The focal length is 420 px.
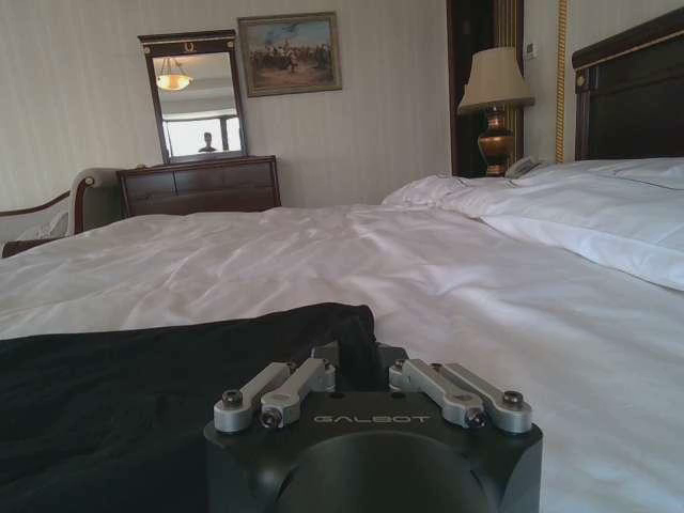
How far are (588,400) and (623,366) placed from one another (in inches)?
2.15

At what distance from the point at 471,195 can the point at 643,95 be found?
3.946 feet

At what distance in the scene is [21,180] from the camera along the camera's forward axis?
3426 mm

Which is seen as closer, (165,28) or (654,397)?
(654,397)

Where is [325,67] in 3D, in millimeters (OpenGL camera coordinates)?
(-104, 1621, -3521)

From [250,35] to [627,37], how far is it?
106.49 inches

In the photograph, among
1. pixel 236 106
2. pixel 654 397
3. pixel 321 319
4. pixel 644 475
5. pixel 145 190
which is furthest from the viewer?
pixel 236 106

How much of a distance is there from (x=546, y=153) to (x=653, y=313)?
2.303m

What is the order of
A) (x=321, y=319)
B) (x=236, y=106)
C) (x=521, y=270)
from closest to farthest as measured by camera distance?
1. (x=321, y=319)
2. (x=521, y=270)
3. (x=236, y=106)

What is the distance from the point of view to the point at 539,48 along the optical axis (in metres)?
2.358

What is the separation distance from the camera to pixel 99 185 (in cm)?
285.9

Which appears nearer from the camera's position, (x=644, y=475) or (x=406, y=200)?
(x=644, y=475)

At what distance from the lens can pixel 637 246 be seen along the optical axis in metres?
0.473

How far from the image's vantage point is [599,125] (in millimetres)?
1929

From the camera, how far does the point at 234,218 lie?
4.812ft

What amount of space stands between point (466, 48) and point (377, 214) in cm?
279.2

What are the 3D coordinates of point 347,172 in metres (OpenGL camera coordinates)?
(0.090, 0.778, -3.736)

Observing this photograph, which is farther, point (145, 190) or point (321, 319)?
point (145, 190)

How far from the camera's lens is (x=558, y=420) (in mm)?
262

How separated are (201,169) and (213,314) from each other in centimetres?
285.9

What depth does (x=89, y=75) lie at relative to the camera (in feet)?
10.910

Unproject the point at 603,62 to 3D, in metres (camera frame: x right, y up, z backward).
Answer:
(1.175, 0.876, -1.840)

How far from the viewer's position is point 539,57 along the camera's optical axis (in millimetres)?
2366
